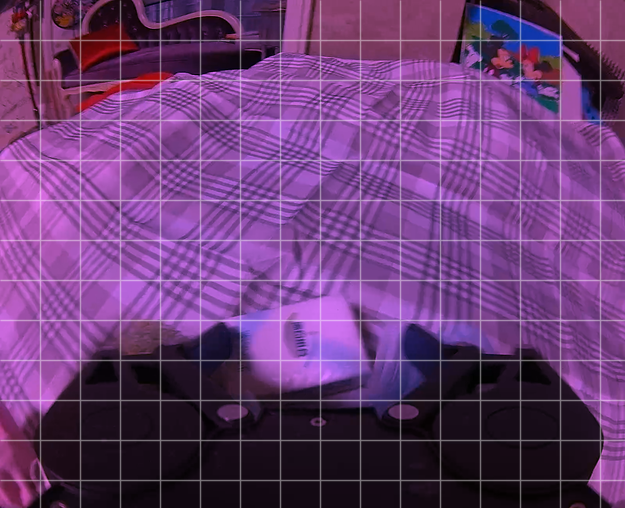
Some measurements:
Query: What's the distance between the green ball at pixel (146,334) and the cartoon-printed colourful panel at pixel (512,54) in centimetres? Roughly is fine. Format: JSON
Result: {"result_cm": 72}
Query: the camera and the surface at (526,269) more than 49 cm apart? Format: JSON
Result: {"result": false}
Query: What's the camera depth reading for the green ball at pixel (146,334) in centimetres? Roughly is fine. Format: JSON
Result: {"result_cm": 11}
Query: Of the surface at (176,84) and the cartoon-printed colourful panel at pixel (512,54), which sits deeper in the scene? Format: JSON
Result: {"result": "cartoon-printed colourful panel at pixel (512,54)"}
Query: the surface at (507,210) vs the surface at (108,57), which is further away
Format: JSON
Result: {"result": "surface at (108,57)"}
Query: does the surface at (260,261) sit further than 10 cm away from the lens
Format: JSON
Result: {"result": true}
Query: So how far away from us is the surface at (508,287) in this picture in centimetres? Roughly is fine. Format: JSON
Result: {"result_cm": 22}
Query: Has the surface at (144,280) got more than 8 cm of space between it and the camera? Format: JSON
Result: {"result": true}
